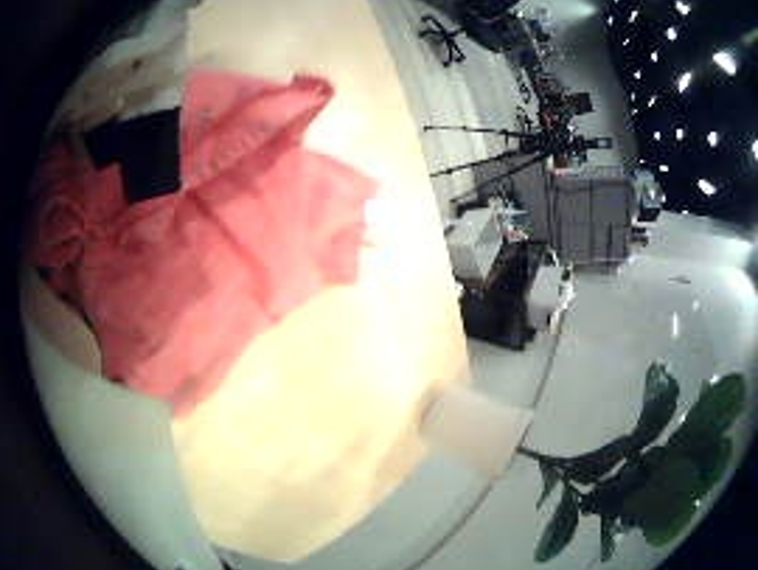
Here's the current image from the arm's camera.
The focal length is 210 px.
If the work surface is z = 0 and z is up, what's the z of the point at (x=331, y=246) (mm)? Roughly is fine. Around 24 millimetres.
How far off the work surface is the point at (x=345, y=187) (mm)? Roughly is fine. Around 28 millimetres.
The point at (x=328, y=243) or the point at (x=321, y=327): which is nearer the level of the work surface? The point at (x=321, y=327).
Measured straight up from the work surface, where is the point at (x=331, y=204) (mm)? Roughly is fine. Around 28 millimetres.
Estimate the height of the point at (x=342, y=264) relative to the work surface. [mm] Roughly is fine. Around 24 millimetres.
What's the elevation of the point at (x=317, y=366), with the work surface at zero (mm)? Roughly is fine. Around 0 millimetres.
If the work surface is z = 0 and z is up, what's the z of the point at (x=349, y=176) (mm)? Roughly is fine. Around 27 millimetres.
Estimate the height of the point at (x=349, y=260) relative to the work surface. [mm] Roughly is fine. Around 25 millimetres.
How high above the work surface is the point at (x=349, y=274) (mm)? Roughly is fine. Around 24 millimetres.
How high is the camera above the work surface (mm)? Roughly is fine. Around 248 millimetres.
